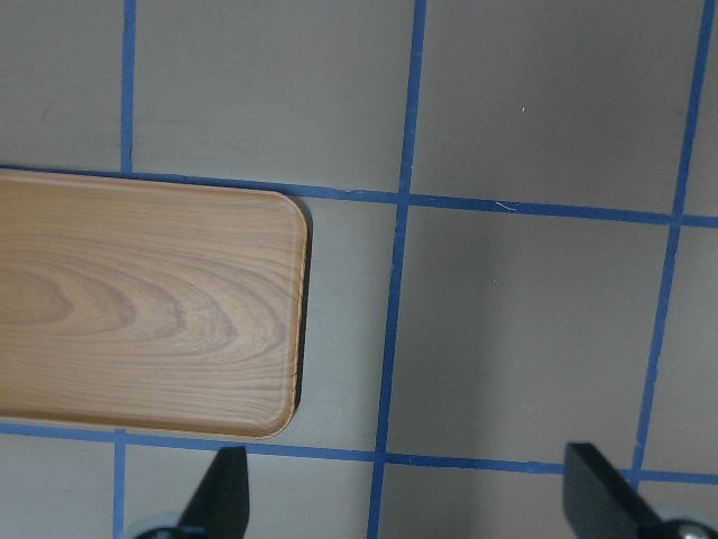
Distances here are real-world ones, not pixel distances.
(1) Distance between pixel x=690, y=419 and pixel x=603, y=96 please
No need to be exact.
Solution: About 31 cm.
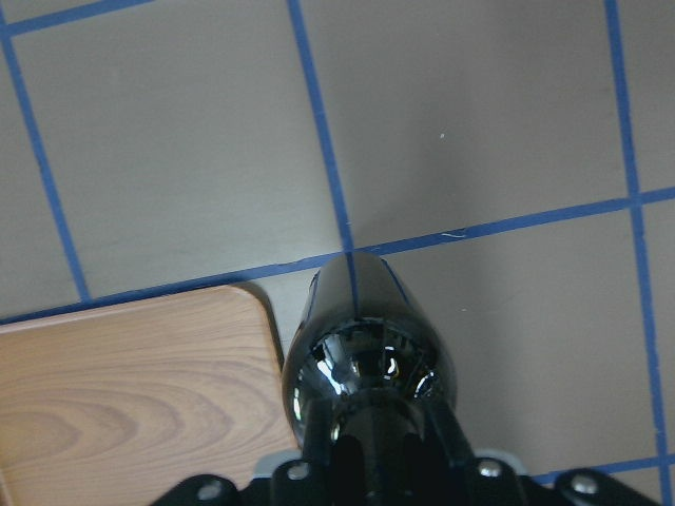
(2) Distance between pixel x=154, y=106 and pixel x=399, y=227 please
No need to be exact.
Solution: About 23 cm.
